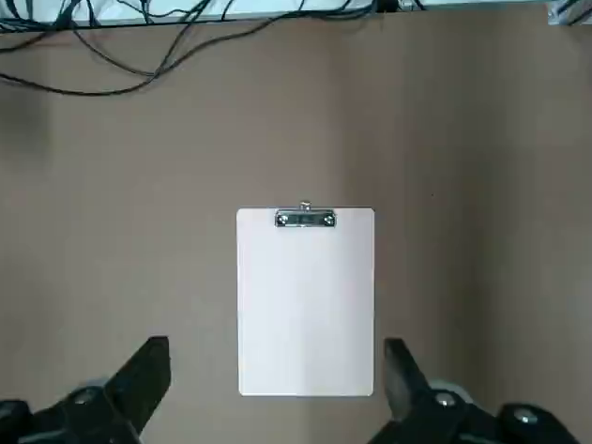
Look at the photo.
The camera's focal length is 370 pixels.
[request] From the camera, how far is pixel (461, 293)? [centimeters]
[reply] roughly 59.0 cm
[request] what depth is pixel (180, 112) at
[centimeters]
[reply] roughly 59.8 cm
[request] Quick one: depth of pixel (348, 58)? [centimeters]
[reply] roughly 59.1 cm
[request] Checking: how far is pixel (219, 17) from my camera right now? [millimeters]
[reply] roughly 597 mm
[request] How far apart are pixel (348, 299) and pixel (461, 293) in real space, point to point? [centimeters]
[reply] roughly 18.4 cm
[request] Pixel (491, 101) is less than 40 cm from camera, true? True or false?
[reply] false
